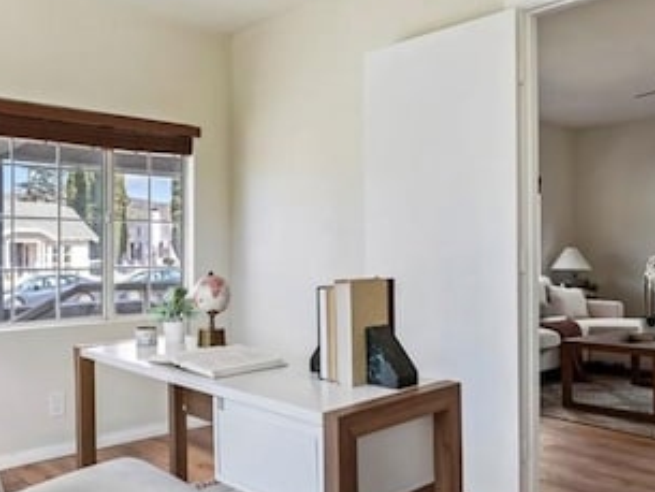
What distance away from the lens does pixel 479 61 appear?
9.02 feet

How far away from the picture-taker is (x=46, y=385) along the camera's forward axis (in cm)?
322

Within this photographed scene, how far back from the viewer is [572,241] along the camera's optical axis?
7.46 metres

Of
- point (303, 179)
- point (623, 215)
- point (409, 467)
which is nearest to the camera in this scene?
point (409, 467)

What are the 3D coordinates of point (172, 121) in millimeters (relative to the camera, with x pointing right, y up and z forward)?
(-956, 758, 3782)

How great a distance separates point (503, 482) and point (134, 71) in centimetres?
288

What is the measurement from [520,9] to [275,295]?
6.64 ft

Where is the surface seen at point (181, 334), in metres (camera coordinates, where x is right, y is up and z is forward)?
(-0.53, -0.32, 2.23)

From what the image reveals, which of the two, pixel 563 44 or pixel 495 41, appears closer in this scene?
pixel 495 41

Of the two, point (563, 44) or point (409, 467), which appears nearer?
point (409, 467)

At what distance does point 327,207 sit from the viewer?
11.5 feet

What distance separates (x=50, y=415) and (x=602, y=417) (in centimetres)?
338

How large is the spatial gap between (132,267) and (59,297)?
476mm

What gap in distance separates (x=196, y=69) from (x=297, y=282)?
149 cm

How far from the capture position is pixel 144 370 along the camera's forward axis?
1.84m

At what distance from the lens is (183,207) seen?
3.97m

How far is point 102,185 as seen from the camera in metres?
3.58

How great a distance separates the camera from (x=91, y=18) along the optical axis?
3.40 meters

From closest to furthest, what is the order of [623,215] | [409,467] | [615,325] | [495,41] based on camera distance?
[409,467], [495,41], [615,325], [623,215]

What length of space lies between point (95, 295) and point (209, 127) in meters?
1.28

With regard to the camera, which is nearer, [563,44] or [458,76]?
[458,76]

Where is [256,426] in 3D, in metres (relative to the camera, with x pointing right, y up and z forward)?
(-0.21, -0.51, 1.76)

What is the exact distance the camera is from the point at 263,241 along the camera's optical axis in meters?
3.90
